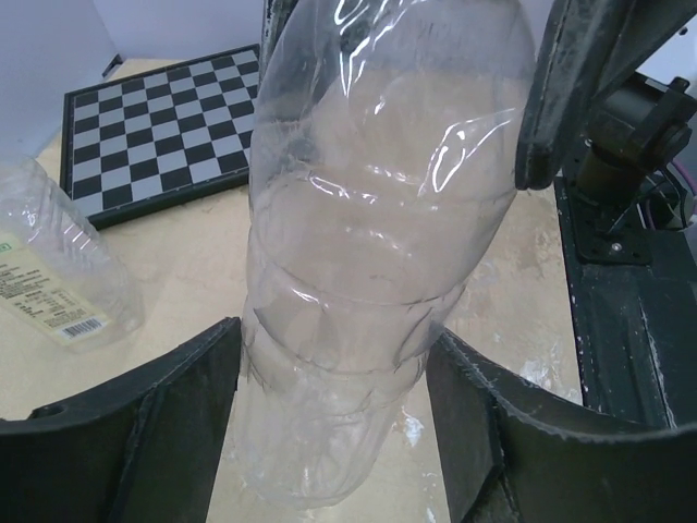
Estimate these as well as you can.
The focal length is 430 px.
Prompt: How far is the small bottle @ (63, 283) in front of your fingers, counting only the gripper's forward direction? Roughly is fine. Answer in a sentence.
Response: The approach depth from the fingertips to the small bottle @ (63, 283) is about 13 centimeters.

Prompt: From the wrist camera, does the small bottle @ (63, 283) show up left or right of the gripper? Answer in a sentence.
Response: To bring the tool in line with the small bottle @ (63, 283), nudge it left.

